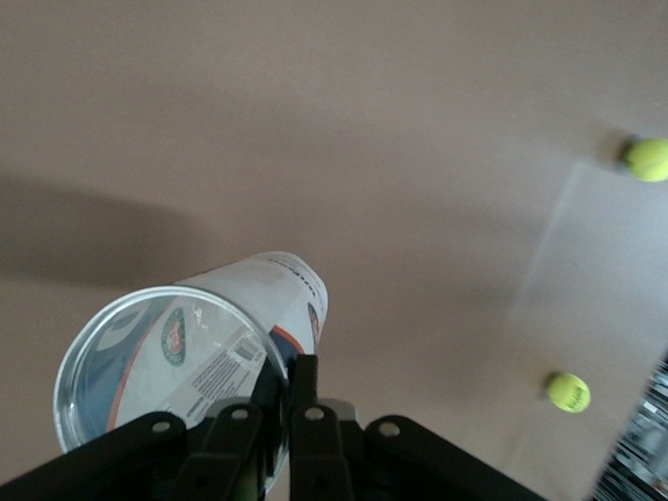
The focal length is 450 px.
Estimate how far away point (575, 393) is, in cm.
85.0
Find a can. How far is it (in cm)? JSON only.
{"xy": [182, 346], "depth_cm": 21.2}
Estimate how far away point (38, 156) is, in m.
0.324
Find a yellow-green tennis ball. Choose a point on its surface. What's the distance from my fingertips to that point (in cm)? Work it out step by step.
Where the fingertips would meet: at (289, 397), depth: about 16.4 cm
Yellow-green tennis ball: at (653, 158), depth: about 68.8 cm
Forward = object depth - fingertip depth = 68.8 - 16.4 = 52.4 cm
Right of the fingertips: about 52.9 cm
Down from the fingertips: about -16.8 cm
Total distance = sqrt(forward^2 + right^2 + down^2) = sqrt(52.4^2 + 52.9^2 + (-16.8)^2) = 76.3 cm
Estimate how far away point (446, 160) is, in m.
0.533
